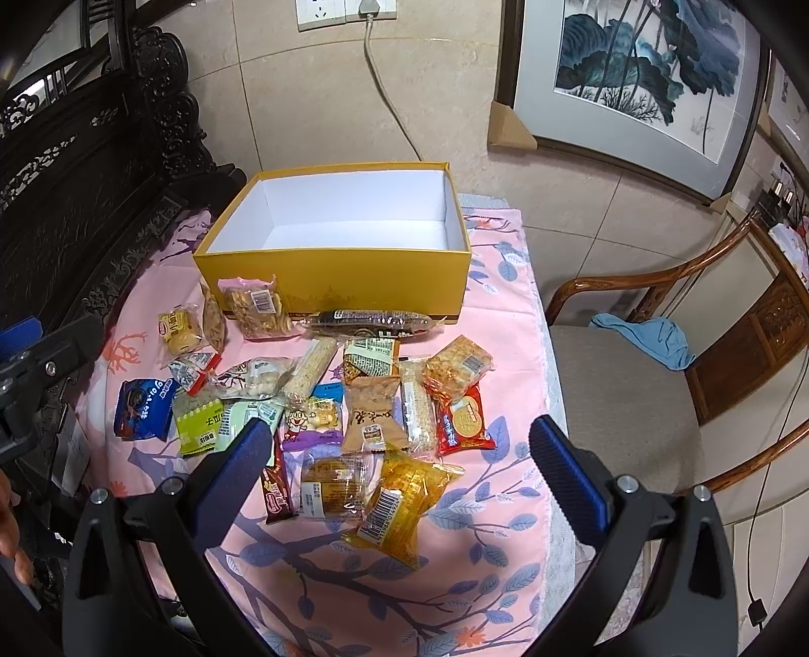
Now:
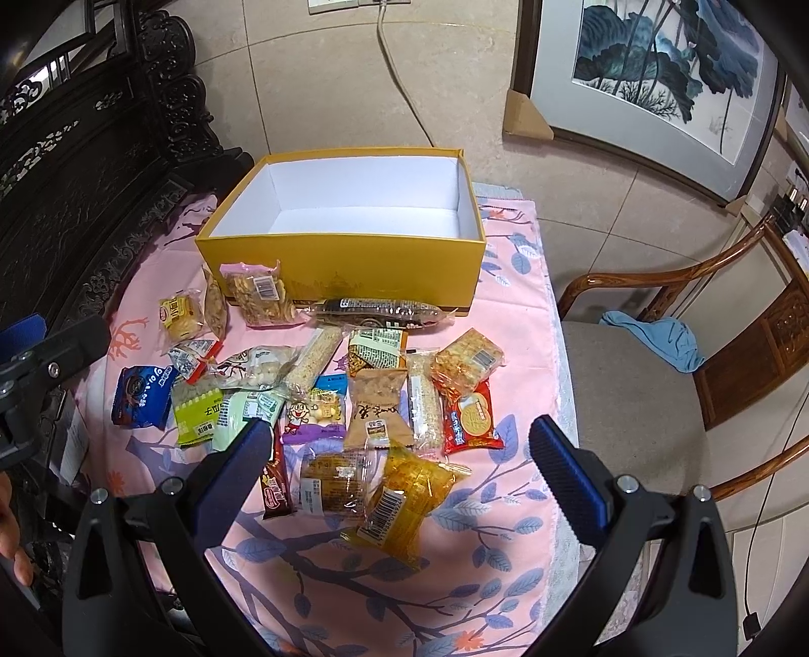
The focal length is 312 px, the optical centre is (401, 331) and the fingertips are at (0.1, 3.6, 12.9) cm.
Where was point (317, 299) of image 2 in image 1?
[312, 312]
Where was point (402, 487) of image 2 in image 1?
[398, 487]
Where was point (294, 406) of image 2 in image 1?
[292, 414]
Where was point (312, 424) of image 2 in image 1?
[310, 431]
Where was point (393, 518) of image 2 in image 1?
[391, 517]
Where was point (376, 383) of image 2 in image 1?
[370, 391]
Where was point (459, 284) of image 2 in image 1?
[447, 293]
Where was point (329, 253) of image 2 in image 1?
[323, 268]
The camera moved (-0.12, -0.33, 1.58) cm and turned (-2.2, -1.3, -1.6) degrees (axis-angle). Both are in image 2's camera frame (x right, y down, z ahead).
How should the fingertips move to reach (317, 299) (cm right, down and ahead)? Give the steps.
In image 1: (312, 312)
Lens distortion: small
With the camera's turn undone = (312, 312) rotated by (2.2, 1.3, 1.6) degrees = (320, 298)
Disparity in x = 320 − 317 = 3 px, too small to triangulate
Depth ≈ 36.3 cm
Right of the camera ≈ -10.0 cm
Down from the camera ≈ -3.7 cm
From the fingertips = (right, down, depth) − fingertips = (-10.0, -3.7, 36.3) − (0.1, 3.6, 12.9) = (-10.1, -7.3, 23.4) cm
Is that point where the fingertips would close? no
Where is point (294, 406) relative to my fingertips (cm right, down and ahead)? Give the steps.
In image 1: (292, 414)
Lens distortion: small
With the camera's turn undone = (292, 414) rotated by (2.2, 1.3, 1.6) degrees = (299, 398)
Disparity in y = 398 − 406 = -8 px, too small to triangulate
Depth ≈ 29.7 cm
Right of the camera ≈ -10.9 cm
Down from the camera ≈ 7.7 cm
From the fingertips = (right, down, depth) − fingertips = (-10.9, 7.7, 29.7) − (0.1, 3.6, 12.9) = (-11.0, 4.1, 16.8) cm
Is that point where the fingertips would close? no
